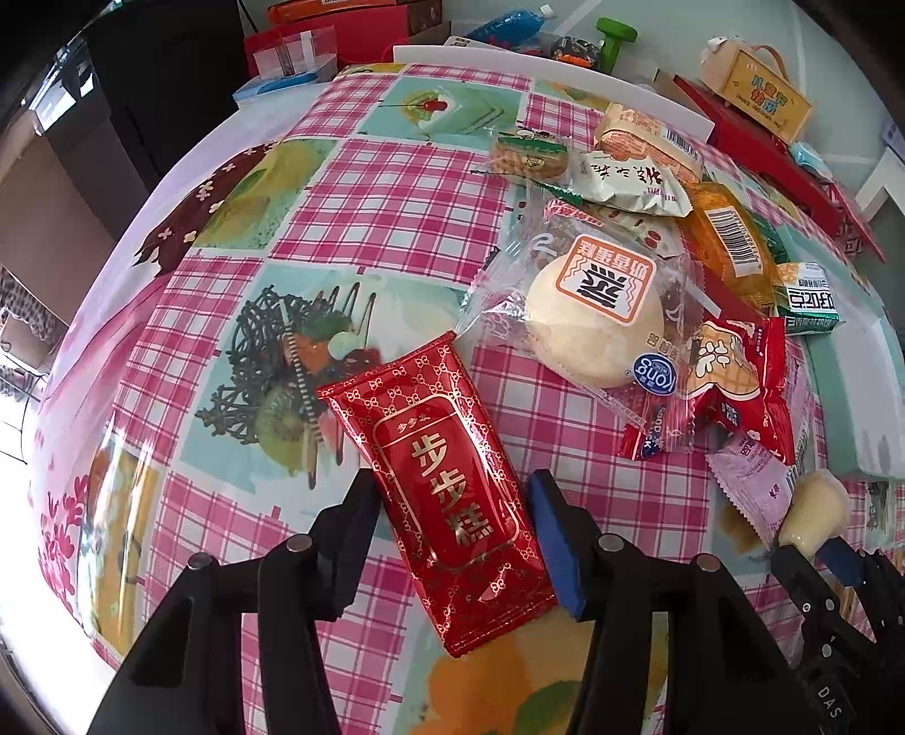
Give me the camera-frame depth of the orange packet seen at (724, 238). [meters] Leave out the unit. 0.135
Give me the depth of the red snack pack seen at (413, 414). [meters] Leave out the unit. 0.112
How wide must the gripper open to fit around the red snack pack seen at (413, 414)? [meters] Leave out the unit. 0.041
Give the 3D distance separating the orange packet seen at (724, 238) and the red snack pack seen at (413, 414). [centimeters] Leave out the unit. 18.9
